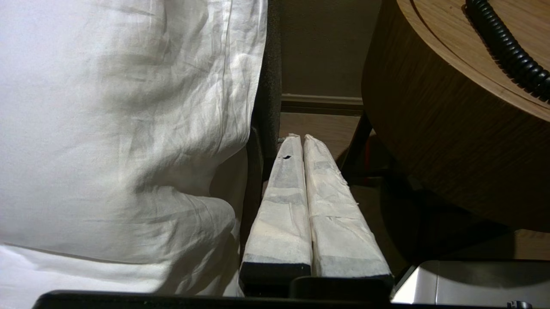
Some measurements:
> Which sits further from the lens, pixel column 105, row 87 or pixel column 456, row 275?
pixel column 456, row 275
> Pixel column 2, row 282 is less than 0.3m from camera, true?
yes
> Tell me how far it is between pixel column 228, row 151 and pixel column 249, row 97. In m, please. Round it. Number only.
0.06
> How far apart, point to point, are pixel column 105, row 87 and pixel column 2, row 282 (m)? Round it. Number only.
0.13
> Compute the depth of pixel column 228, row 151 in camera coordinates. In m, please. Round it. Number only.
0.25
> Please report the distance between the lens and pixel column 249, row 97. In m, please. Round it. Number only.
0.27
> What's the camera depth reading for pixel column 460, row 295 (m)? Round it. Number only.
0.44
